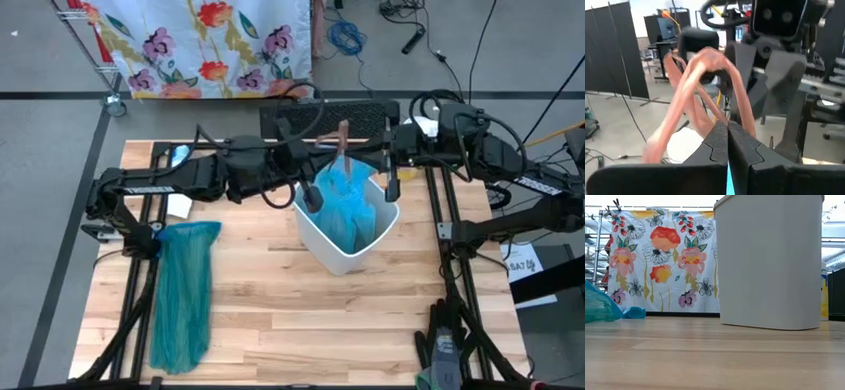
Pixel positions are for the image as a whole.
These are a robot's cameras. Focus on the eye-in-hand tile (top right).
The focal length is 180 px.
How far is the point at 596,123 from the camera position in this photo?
2554mm

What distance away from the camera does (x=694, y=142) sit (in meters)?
0.493

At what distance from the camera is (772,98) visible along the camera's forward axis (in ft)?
0.463

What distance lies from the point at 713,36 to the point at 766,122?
226.3cm

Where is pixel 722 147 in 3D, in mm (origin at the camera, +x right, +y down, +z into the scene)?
(3, 20, 70)

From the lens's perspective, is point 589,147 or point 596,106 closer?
point 589,147

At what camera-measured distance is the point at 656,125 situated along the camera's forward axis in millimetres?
2539

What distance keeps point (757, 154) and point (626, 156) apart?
2274mm

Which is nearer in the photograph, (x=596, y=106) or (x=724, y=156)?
(x=724, y=156)

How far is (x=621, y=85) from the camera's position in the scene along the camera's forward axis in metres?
3.578

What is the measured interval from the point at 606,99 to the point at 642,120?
148.6 cm

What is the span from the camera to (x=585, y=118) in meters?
2.616

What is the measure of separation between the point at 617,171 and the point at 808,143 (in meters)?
2.174

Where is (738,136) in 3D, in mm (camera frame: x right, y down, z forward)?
(11, 18, 82)

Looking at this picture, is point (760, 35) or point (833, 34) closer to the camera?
point (760, 35)

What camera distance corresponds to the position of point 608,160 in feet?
6.396

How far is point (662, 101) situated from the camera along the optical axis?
3304 millimetres

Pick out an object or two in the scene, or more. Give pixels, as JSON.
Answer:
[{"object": "pink drawstring strip", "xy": [722, 115]}]
